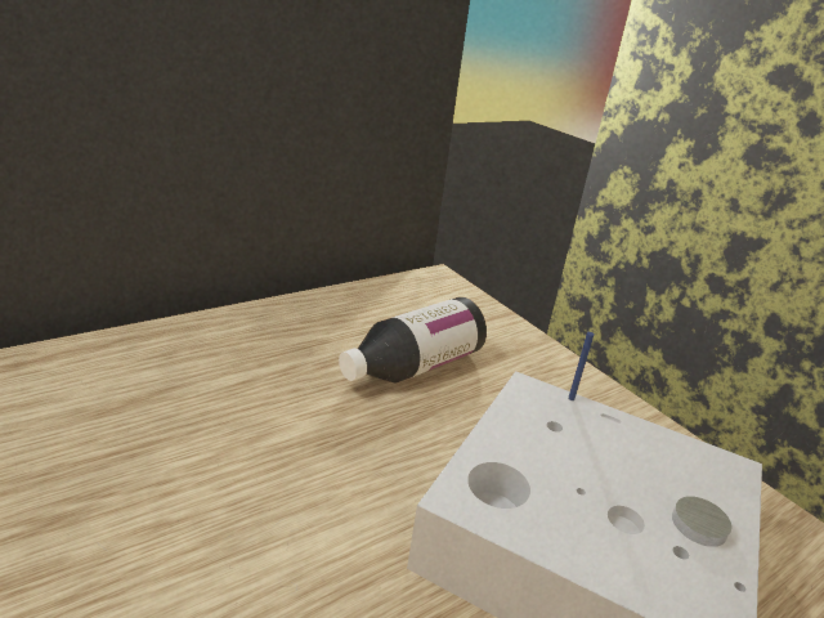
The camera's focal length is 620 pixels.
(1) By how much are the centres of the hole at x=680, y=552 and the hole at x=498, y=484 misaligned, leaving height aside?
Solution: 13 centimetres
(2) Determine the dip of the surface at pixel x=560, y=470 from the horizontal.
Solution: 0°
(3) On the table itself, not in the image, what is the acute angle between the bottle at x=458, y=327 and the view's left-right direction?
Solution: 40°
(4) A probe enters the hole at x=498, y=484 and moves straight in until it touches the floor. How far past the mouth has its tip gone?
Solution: 3 centimetres
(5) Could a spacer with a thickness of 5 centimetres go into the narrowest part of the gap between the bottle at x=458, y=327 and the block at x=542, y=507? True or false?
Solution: true
